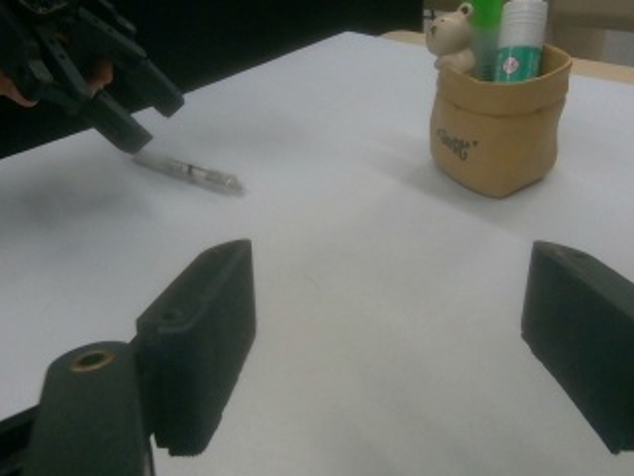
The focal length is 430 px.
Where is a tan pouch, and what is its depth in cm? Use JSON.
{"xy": [494, 119], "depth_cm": 24.5}
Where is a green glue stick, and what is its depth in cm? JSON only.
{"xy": [486, 62], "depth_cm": 26.9}
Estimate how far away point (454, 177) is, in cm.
29.1
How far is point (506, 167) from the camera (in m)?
0.26
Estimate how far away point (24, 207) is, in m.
0.35
